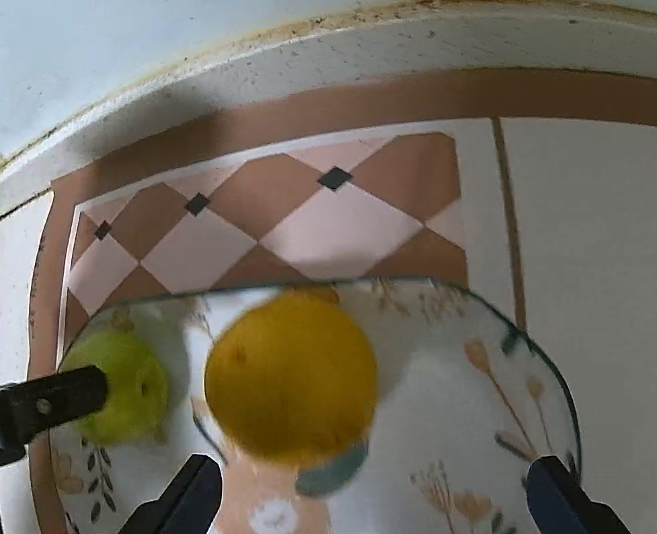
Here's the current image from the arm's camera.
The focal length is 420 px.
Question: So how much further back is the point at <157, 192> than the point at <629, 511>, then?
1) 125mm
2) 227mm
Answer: 1

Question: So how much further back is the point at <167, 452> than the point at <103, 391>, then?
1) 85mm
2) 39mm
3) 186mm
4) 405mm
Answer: 2

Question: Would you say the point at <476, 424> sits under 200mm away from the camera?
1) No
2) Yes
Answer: 2

